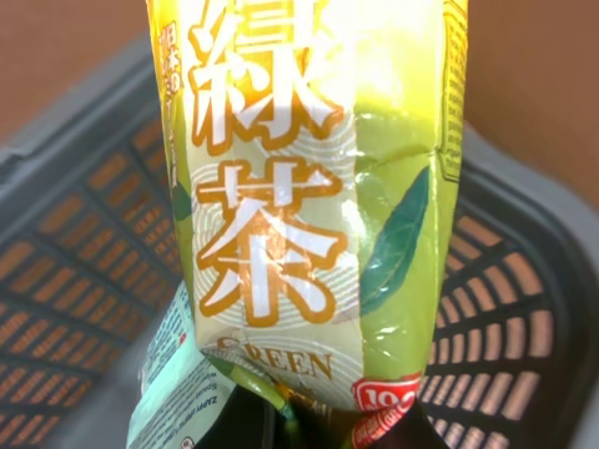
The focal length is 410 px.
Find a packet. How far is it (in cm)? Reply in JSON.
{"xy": [313, 85], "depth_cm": 6.4}
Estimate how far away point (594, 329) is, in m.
0.19
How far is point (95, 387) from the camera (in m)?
0.38
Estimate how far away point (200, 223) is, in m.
0.07
